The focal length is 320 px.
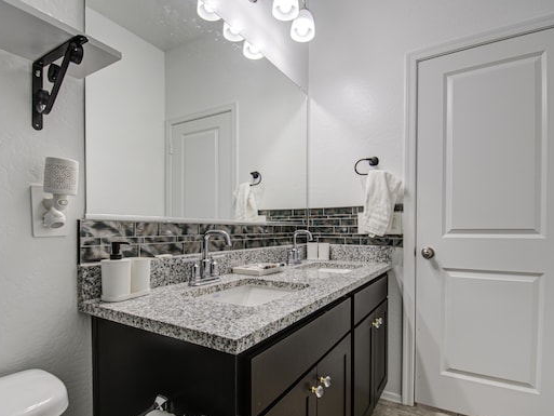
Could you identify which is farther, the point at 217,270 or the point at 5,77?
the point at 217,270

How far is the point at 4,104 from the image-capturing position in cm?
80

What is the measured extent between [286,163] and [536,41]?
141 centimetres

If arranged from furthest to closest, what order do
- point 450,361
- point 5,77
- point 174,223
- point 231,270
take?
1. point 450,361
2. point 231,270
3. point 174,223
4. point 5,77

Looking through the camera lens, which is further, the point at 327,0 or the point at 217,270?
the point at 327,0

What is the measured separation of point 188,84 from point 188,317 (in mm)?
1021

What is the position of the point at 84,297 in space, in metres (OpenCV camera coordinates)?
(-0.57, 0.27, 0.95)

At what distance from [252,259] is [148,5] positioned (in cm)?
121

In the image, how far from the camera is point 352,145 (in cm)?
211

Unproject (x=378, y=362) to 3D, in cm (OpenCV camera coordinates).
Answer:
(53, 81, 174)

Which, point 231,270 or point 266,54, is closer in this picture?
point 231,270

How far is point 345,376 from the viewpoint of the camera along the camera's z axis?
1.27 metres

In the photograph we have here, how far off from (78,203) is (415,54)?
1.93 metres

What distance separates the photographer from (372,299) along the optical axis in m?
1.62

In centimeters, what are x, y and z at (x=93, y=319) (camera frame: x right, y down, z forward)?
(-56, 34, 97)

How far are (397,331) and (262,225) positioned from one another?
1.02 metres

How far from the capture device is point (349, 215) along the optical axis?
6.93ft

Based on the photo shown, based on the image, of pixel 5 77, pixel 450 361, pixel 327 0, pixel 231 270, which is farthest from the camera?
pixel 327 0

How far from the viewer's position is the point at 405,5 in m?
1.96

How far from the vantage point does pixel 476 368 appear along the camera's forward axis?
1.76 meters

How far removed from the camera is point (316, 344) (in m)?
1.03

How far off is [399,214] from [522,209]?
58 centimetres

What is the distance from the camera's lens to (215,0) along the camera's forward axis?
4.83 ft
